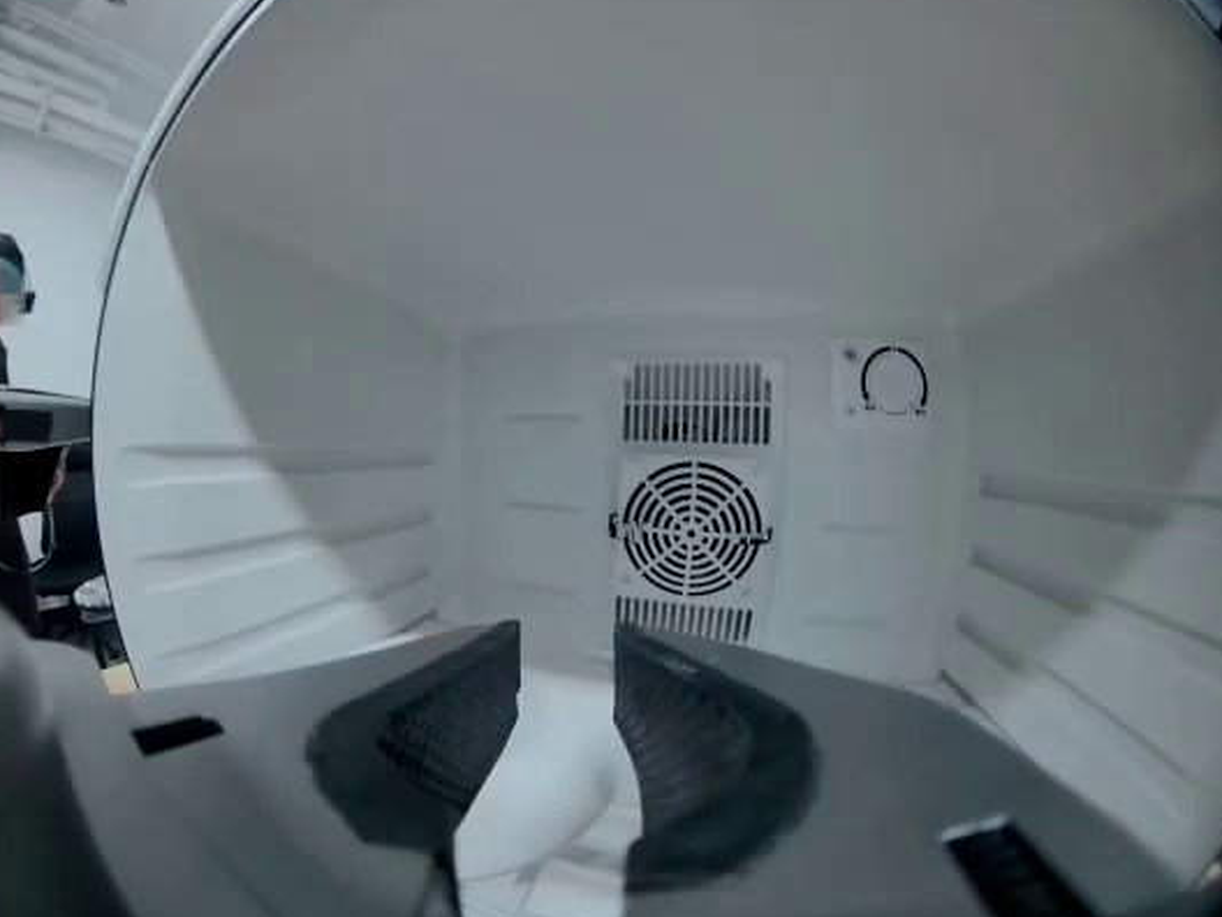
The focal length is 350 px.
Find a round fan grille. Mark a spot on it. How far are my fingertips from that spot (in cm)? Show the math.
Where the fingertips would meet: at (550, 619), depth ~ 10.7 cm
Round fan grille: at (693, 519), depth ~ 19.3 cm
Ahead = object depth - fingertip depth = 19.3 - 10.7 = 8.6 cm
Right of the fingertips ~ 7.7 cm
Down from the fingertips ~ -1.6 cm
Total distance = sqrt(ahead**2 + right**2 + down**2) = sqrt(8.6**2 + 7.7**2 + (-1.6)**2) = 11.7 cm
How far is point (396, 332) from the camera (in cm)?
19.5
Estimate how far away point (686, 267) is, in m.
0.158
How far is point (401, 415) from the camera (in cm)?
20.6
